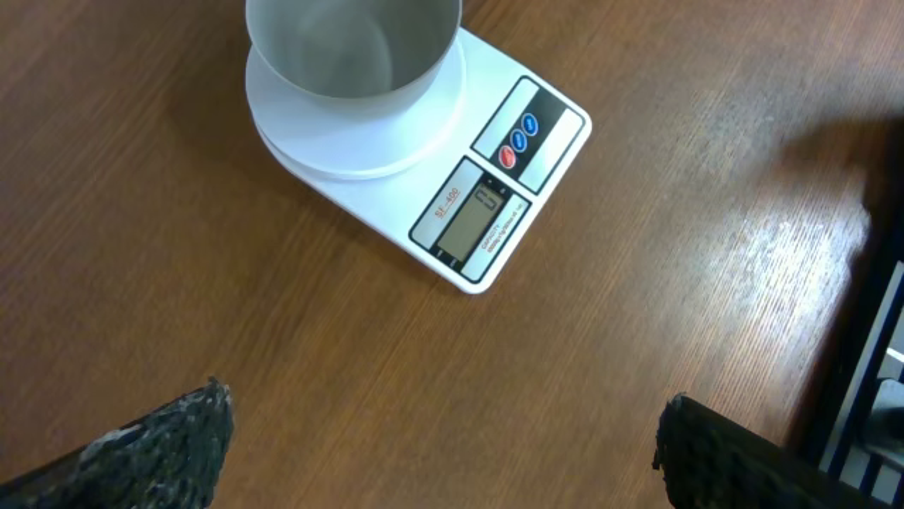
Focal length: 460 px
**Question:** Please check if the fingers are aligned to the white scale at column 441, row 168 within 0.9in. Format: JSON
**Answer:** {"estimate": true}

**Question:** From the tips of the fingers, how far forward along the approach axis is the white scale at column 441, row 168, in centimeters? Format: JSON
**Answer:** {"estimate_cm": 22.5}

